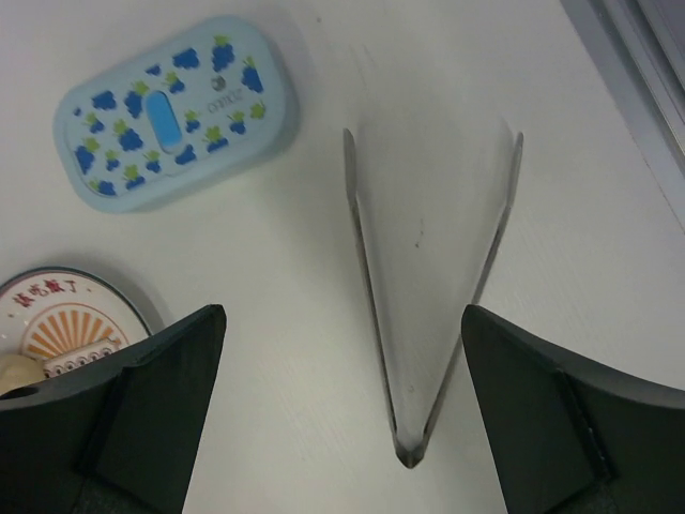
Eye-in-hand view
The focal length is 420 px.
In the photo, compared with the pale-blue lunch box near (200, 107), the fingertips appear lower.
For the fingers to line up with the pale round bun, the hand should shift 29.5 cm to the left.
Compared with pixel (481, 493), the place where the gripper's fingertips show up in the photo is higher.
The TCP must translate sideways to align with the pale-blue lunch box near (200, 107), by 10.4 cm to the left.
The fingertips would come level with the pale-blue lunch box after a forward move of 20.0 cm.
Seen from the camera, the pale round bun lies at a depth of 37.6 cm.
